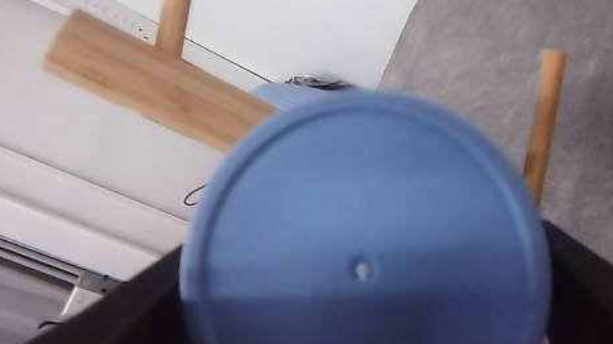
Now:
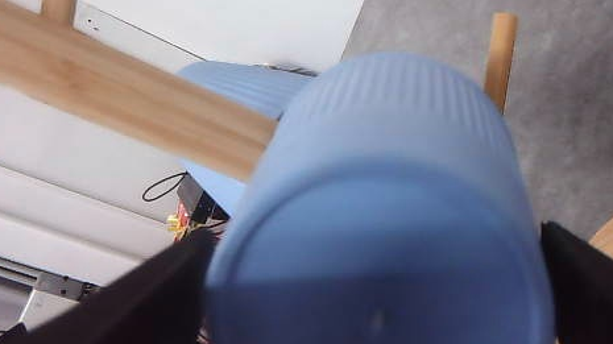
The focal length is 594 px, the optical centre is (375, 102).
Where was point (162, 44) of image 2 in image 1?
[210, 55]
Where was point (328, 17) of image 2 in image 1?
[371, 34]
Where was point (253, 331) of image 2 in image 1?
moved
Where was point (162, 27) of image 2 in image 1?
[211, 39]
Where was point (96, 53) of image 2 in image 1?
[201, 81]
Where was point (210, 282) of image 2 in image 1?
on the gripper
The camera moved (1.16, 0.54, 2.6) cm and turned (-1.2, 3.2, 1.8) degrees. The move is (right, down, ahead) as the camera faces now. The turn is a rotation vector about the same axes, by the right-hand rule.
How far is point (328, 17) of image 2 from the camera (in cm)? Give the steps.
Same point in image 1: (371, 34)
Lens distortion: small
Corrected for the turn = (371, 34) rotated by (1.2, -3.2, -1.8) degrees = (335, 22)
Disparity in x = 335 - 328 = 7 px, too small to triangulate
Depth by eye ≈ 107.2 cm
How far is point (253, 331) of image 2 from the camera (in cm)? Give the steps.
Same point in image 1: it moved, so can't triangulate
Depth by eye ≈ 9.3 cm
